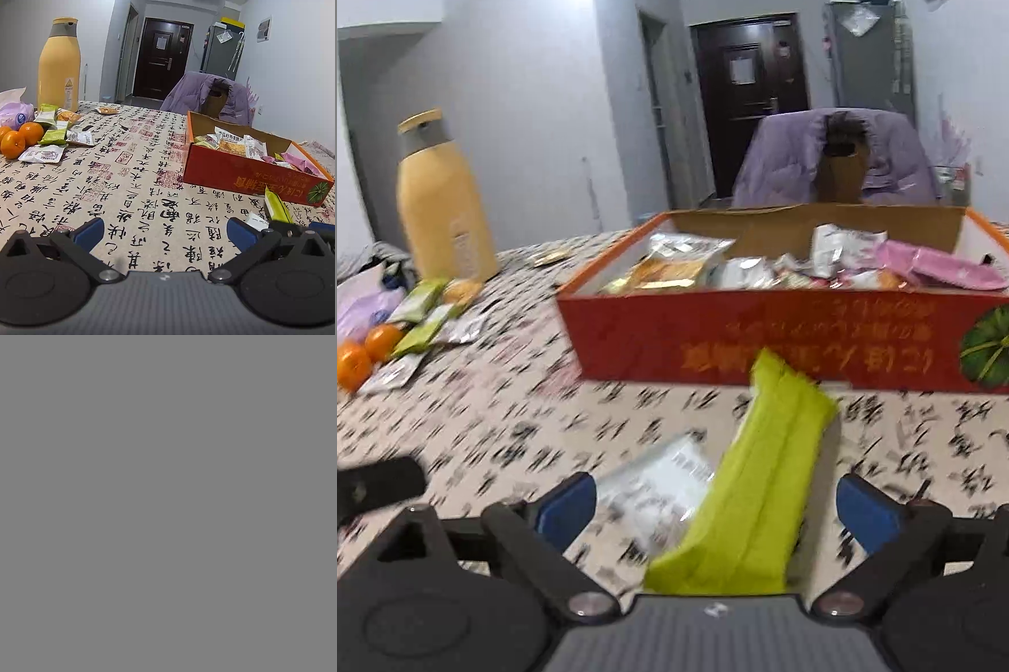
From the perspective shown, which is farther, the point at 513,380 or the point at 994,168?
the point at 994,168

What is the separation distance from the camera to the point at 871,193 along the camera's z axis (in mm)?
1024

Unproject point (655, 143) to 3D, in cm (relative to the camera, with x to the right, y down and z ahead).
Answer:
(-17.9, -156.8, 324.8)

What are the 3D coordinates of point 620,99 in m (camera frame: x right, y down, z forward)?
(-0.398, -1.641, 2.618)

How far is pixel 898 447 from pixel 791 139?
1090mm

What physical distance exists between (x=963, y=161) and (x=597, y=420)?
2116 millimetres

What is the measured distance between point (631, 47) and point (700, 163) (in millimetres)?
1800

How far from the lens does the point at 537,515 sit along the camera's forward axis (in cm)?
9.6

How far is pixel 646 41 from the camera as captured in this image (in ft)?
10.462

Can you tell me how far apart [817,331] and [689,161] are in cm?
411.4

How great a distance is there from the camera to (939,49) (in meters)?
1.553

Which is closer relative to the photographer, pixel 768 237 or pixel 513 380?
pixel 513 380

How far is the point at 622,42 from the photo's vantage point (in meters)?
2.568

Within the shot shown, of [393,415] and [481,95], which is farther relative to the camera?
[481,95]

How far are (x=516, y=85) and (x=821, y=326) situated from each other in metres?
3.133

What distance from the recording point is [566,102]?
250.3cm

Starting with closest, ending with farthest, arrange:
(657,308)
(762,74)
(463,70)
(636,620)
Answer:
(636,620) → (657,308) → (463,70) → (762,74)

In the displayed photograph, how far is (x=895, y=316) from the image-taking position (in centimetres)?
20.8

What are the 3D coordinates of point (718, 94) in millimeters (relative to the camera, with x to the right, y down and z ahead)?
(425, -2673, 4147)

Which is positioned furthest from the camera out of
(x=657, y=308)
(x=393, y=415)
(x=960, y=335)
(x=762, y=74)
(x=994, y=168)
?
(x=762, y=74)

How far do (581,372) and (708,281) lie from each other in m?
0.115

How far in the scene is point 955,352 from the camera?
0.205 meters

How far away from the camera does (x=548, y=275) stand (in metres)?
0.596
